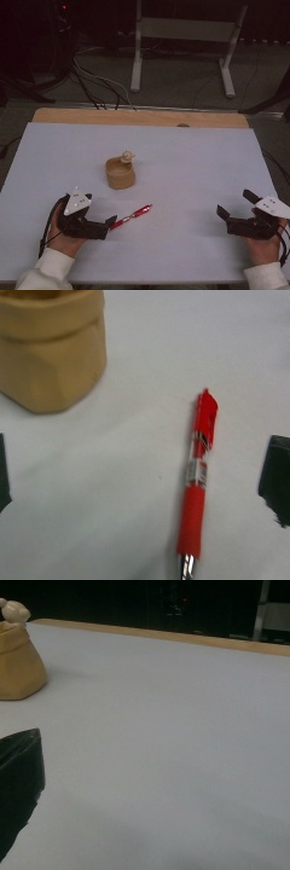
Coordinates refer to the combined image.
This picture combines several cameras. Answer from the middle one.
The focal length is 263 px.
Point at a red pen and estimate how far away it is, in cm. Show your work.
Position in the image: (197, 482)
Opposite edges: (185, 483), (206, 485)
Span in the image = √((206 - 185)² + (485 - 483)²) = 21 px
Actual span ≈ 1.2 cm
Distance from the camera = focal length × actual span / span in the image = 263 × 1.2 / 21 = 15.0 cm
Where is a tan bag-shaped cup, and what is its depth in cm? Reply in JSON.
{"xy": [40, 345], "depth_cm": 13.9}
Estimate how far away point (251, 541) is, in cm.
14.3
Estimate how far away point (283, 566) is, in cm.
13.6
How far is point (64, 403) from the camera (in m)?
0.176
